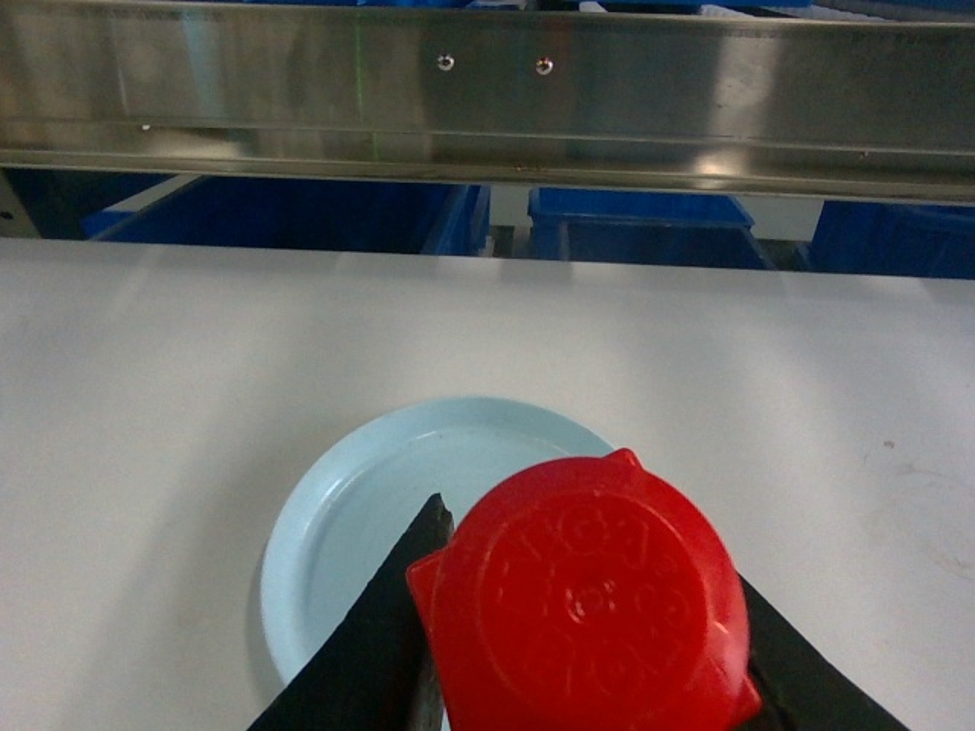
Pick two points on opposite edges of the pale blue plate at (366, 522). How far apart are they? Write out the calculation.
True size ≈ 16.6 cm
Opposite edges: (260, 599), (532, 405)
Size in pixels = sqrt((532 - 260)^2 + (599 - 405)^2) = 334 px
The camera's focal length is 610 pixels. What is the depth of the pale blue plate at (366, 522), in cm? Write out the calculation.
Depth = focal length * true size / size in pixels = 610 * 16.6 / 334 = 30.3 cm
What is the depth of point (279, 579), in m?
0.265
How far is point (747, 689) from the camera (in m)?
0.061
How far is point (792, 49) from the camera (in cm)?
33.7
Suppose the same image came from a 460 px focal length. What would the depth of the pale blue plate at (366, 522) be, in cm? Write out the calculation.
Depth = focal length * true size / size in pixels = 460 * 16.6 / 334 = 22.9 cm
